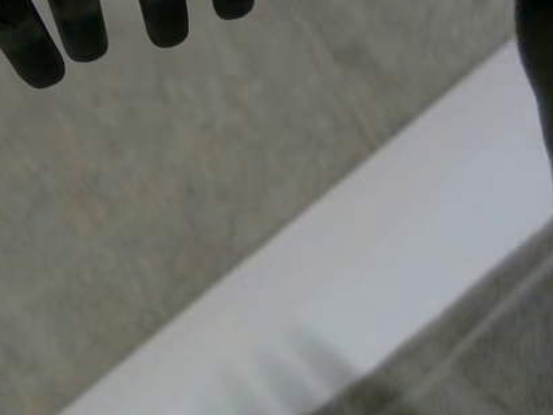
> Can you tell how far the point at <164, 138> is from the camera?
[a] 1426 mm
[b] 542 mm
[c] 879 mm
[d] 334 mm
b
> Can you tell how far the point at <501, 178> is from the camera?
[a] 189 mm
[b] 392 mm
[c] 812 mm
b
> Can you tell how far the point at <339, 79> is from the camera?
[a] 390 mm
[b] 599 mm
b
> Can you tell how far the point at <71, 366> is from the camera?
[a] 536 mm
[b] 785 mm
a
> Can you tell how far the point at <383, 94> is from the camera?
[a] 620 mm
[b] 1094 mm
a
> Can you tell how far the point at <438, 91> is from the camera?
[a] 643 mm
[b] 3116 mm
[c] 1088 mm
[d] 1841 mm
a
